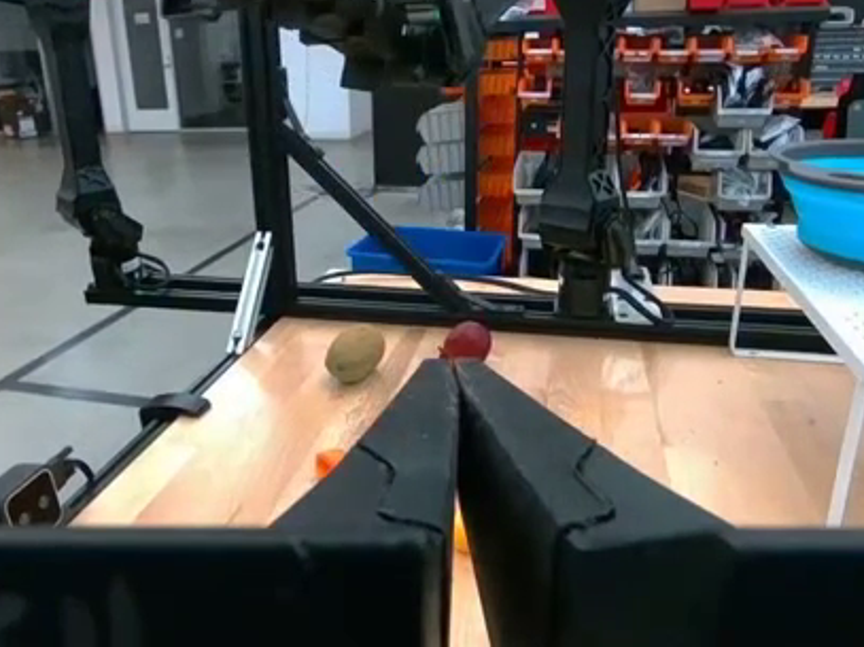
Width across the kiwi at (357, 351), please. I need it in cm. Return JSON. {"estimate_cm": 5.0}
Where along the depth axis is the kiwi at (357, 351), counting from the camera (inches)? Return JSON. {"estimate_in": 26.4}
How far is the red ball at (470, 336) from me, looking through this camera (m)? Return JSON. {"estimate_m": 0.686}
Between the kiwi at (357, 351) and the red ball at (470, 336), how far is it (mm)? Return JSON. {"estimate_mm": 113}
